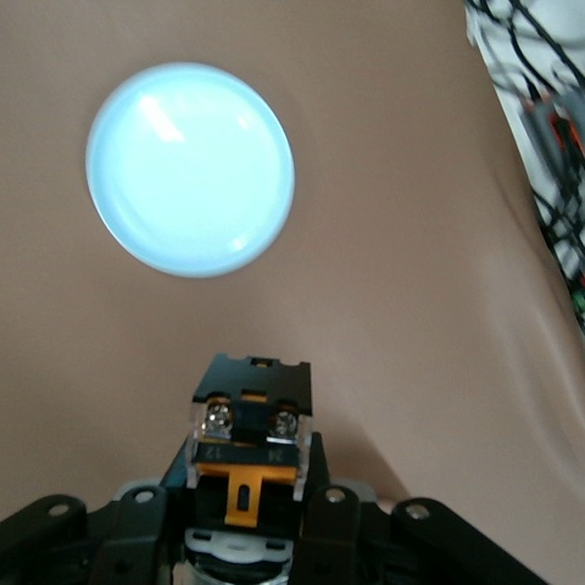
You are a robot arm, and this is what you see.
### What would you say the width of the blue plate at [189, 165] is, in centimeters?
Roughly 18.8 cm

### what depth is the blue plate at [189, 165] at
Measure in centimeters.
Roughly 44.8 cm

